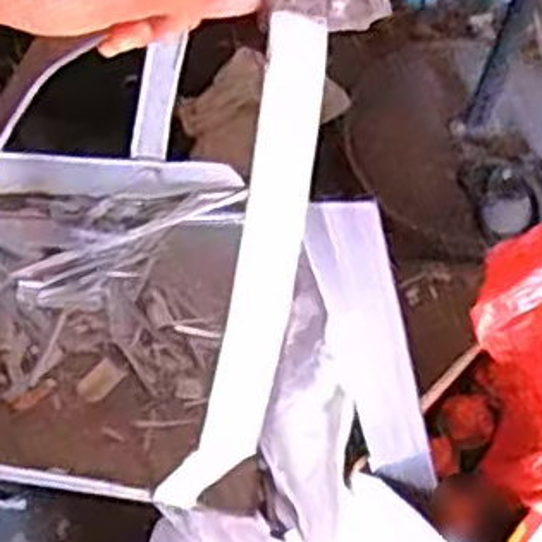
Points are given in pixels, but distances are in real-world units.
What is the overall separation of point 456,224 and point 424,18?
0.443 meters

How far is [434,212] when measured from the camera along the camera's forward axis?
63.21 inches

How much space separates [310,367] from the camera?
2.820 ft

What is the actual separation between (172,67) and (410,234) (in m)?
0.908

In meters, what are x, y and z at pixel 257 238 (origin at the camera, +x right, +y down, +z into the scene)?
(-0.006, -0.015, 0.455)

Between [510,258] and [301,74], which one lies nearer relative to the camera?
[301,74]

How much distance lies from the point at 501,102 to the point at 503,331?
633 millimetres

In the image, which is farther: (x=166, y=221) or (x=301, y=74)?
(x=166, y=221)

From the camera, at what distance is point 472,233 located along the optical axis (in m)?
1.599

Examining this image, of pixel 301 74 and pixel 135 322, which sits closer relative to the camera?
pixel 301 74

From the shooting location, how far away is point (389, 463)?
3.258 ft

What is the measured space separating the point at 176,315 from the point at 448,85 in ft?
3.053

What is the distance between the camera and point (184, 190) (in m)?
0.878

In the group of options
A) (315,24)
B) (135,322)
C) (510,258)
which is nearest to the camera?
(315,24)

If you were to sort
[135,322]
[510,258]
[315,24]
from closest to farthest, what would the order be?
[315,24] → [135,322] → [510,258]

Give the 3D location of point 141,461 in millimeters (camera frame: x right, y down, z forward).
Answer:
(-100, 147, 792)

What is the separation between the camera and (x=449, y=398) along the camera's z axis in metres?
1.158

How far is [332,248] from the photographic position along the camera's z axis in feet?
2.465

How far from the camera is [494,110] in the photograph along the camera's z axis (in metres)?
1.578

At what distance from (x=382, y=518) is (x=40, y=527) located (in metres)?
0.560

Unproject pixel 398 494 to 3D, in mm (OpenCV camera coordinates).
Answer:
(126, 222, 1028)

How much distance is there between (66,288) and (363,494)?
0.390 meters

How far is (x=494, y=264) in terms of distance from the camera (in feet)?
3.444
